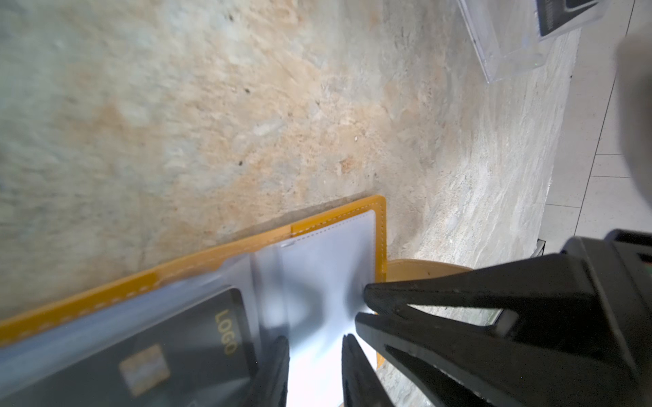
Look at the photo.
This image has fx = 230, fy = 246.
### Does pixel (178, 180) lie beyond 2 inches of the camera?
yes

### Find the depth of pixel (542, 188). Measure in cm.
Pixel (542, 188) is at a depth of 40.4 centimeters.

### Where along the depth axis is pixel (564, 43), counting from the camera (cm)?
The distance between the lens and pixel (564, 43) is 30.7 centimeters.

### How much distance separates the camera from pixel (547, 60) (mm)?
Pixel (547, 60) sits 272 millimeters from the camera.

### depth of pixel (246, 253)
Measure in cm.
From the viewpoint of this photo, pixel (246, 253) is 7.7 centimeters away.

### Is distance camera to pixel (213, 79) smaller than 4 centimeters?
no

